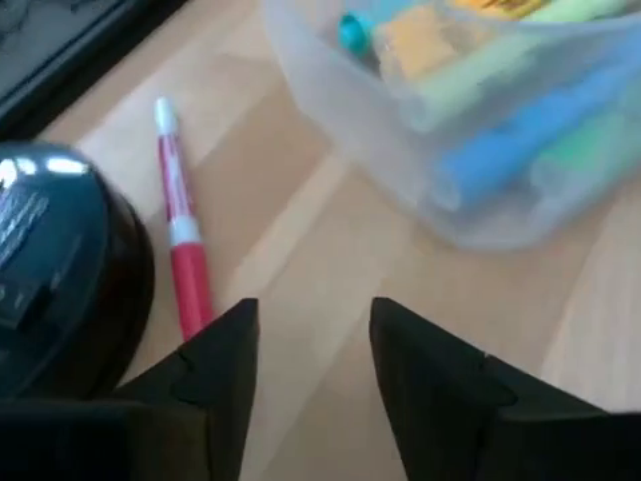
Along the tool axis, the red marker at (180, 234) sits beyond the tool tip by 0.05 meters.
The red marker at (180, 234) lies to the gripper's left.
